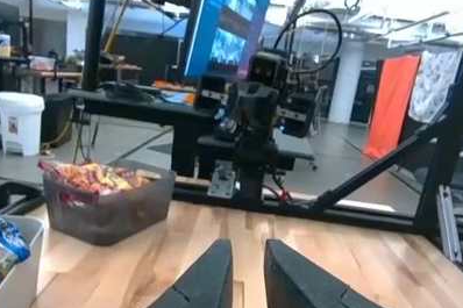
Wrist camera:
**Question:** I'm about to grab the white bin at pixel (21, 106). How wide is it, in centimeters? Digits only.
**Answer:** 44.0

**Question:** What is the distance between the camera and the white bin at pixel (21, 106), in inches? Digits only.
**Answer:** 165.1

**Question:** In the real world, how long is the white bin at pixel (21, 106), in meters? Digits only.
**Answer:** 0.661

